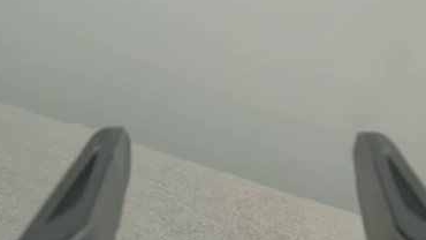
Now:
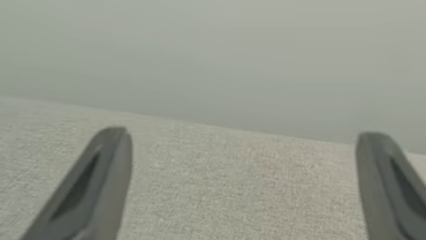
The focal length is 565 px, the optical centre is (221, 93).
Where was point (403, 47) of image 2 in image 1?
[415, 107]
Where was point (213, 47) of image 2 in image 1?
[217, 73]
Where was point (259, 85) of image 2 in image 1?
[259, 119]
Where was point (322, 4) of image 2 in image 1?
[338, 49]
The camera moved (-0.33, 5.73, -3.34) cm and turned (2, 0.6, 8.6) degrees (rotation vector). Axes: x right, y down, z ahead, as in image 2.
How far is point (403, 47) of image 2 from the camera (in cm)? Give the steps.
Same point in image 1: (415, 107)
Lens distortion: small
Corrected for the turn = (415, 107) rotated by (-2, -0.6, -8.6) degrees = (410, 98)
Parallax in y = 98 − 47 = 51 px
Pixels from centre = 98 − 93 = 5 px
Depth = (focal length × move down − pixels from centre × move ahead) / parallax = (565 × 5.73 − 5 × (-3.34)) / 51 = (3237.45 − (-16.7)) / 51 = 3254.15 / 51 = 63.8 cm
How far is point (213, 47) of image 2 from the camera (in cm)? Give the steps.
Same point in image 1: (217, 73)
Lens distortion: small
Corrected for the turn = (217, 73) rotated by (-2, -0.6, -8.6) degrees = (210, 94)
Parallax in y = 94 − 47 = 47 px
Pixels from centre = 94 − 93 = 1 px
Depth = (focal length × move down − pixels from centre × move ahead) / parallax = (565 × 5.73 − 1 × (-3.34)) / 47 = (3237.45 − (-3.34)) / 47 = 3240.79 / 47 = 69.0 cm
